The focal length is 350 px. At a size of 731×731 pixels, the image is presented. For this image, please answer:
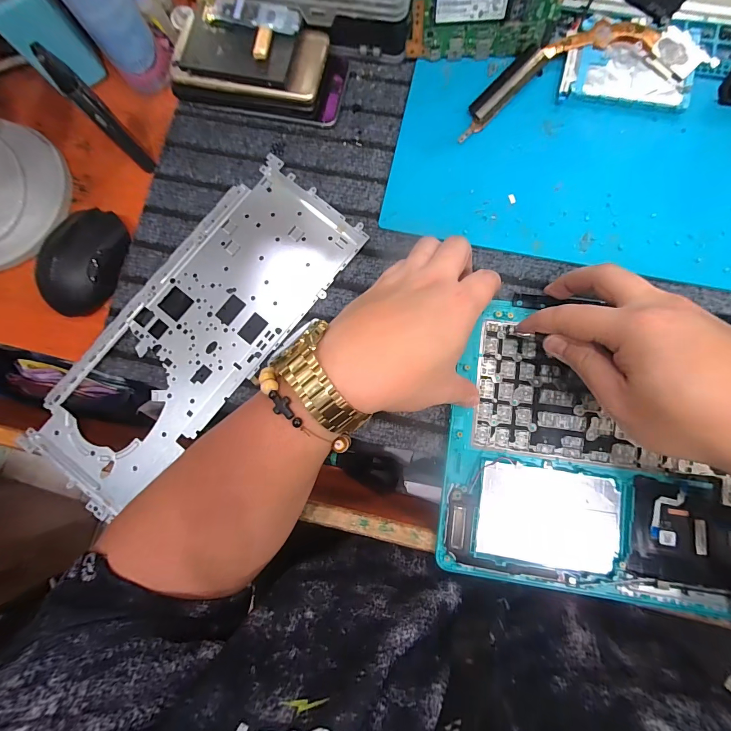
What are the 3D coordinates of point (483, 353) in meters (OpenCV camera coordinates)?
(0.101, -0.011, 0.301)

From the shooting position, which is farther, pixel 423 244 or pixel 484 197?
pixel 484 197

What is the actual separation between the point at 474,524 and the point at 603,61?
1.385 feet

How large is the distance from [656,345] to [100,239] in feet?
1.428

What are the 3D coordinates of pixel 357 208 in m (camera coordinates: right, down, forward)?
(-0.007, -0.146, 0.329)

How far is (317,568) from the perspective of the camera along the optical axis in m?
0.292

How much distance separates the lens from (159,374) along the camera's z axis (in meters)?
0.322

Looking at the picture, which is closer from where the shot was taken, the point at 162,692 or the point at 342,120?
the point at 162,692

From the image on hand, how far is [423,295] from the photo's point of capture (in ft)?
0.736

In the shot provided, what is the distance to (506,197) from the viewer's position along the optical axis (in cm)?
31.8

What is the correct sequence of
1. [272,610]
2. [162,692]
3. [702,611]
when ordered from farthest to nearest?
1. [702,611]
2. [272,610]
3. [162,692]

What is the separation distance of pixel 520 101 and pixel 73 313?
0.454 m

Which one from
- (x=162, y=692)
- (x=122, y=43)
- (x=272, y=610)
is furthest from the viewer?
(x=122, y=43)

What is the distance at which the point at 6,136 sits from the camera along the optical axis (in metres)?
0.339

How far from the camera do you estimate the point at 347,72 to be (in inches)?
13.66

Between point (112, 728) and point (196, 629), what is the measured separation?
65mm

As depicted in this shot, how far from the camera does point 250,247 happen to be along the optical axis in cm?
32.8

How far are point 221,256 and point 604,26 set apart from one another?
404 mm

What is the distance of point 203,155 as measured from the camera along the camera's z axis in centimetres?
34.9

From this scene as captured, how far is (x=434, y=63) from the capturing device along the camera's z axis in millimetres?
341

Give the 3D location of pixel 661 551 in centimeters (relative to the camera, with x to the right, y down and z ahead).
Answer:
(23.0, 14.4, 27.3)

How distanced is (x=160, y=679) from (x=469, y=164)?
0.429 m

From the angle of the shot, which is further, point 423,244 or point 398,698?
point 423,244
